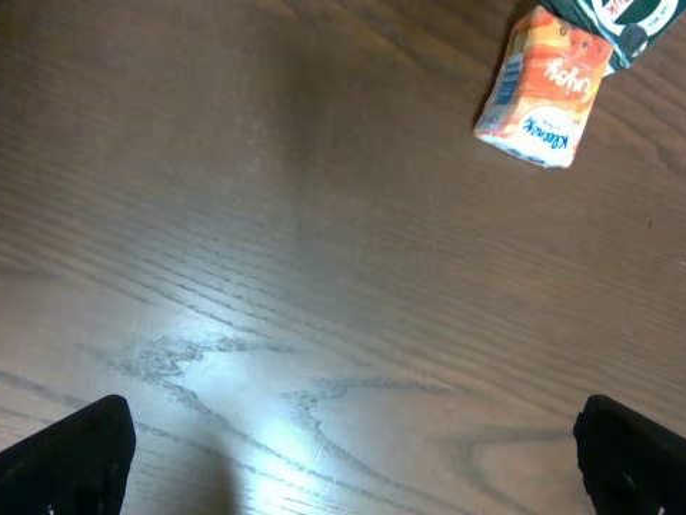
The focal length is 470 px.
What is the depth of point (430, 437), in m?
0.306
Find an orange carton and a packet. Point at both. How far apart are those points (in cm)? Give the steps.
Orange carton: pixel (533, 120), depth ≈ 25.1 cm
Packet: pixel (630, 22), depth ≈ 25.4 cm
Gap in the image plane ≈ 7.9 cm
Depth gap = 25.4 - 25.1 = 0.3 cm
Total distance = √(gap in the image plane² + depth gap²) = √(7.9² + 0.3²) = 7.9 cm
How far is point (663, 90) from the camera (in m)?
0.297
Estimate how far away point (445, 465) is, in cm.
31.0
